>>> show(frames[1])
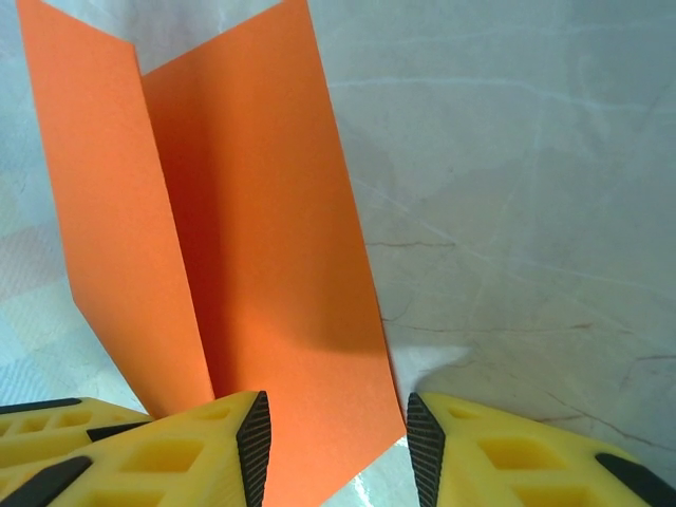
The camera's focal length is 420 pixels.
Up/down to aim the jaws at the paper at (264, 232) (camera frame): up
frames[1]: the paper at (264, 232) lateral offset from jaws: 17mm left
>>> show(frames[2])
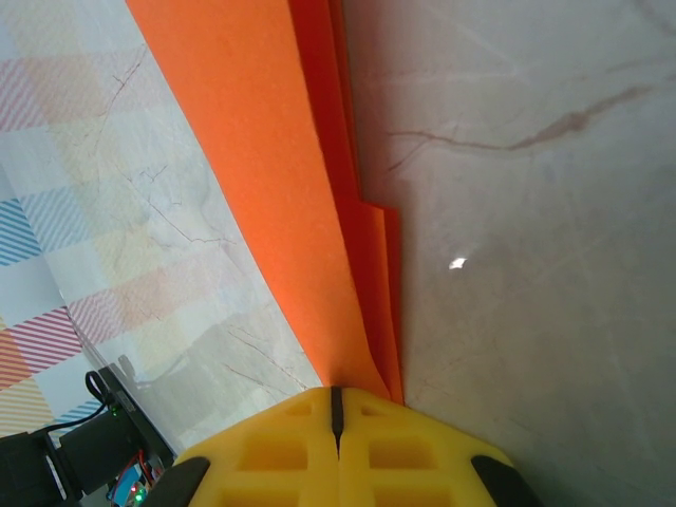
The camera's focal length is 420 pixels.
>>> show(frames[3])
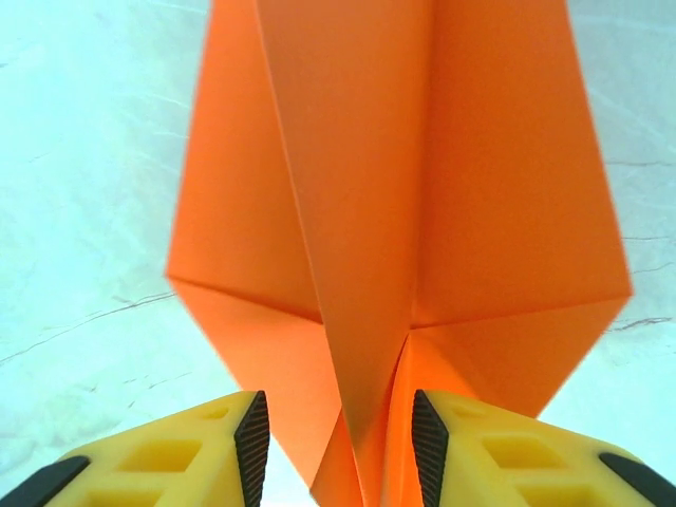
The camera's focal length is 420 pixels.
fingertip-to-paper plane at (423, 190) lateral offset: 21mm right
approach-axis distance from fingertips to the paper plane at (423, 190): 35mm
